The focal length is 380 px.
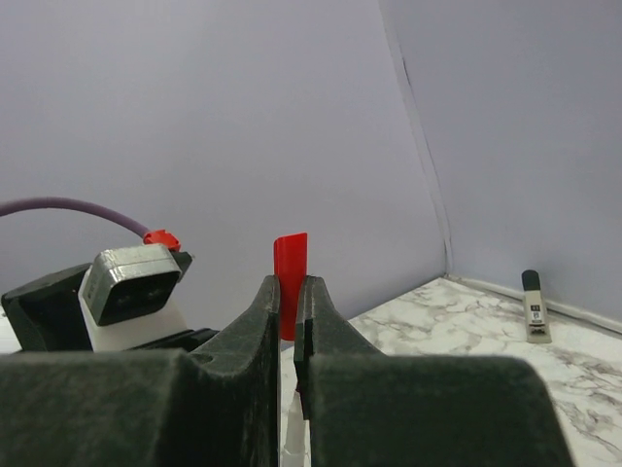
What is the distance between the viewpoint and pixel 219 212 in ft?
2.35

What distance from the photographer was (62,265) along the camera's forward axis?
636 millimetres

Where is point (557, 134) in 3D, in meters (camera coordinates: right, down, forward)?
(0.369, -0.152, 0.571)

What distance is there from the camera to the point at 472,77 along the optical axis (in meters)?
0.68

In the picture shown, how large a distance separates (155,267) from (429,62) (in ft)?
2.39

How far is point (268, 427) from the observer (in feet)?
0.21

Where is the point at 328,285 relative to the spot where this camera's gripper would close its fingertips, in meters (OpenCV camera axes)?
(0.039, 0.089, 0.673)

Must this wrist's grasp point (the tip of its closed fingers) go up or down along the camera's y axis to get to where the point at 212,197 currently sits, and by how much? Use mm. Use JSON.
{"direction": "up", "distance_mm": 87}

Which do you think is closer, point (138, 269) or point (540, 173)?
point (138, 269)

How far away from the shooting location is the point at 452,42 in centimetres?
68.8

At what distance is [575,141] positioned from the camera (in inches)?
21.62

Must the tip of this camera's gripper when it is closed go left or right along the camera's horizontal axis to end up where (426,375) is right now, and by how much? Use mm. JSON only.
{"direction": "right", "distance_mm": 17}

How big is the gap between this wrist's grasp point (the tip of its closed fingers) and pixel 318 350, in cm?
7.3

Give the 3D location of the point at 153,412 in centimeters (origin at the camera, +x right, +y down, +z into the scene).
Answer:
(-1.3, 1.4, 3.1)

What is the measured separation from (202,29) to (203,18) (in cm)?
1.8

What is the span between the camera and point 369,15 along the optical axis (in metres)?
0.77

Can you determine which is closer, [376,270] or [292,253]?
[292,253]

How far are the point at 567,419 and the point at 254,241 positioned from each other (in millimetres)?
552

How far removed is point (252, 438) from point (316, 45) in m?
0.79

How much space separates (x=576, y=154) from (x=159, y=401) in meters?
0.67

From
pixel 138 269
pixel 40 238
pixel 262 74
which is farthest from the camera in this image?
pixel 262 74

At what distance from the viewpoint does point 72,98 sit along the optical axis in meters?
0.60

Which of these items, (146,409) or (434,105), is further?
(434,105)

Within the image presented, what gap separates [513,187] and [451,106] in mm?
199

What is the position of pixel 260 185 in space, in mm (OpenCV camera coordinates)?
(-100, -96, 737)

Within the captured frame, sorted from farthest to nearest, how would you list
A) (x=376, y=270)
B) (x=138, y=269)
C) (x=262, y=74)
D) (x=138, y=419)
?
(x=376, y=270) → (x=262, y=74) → (x=138, y=269) → (x=138, y=419)

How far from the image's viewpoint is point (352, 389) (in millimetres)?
32
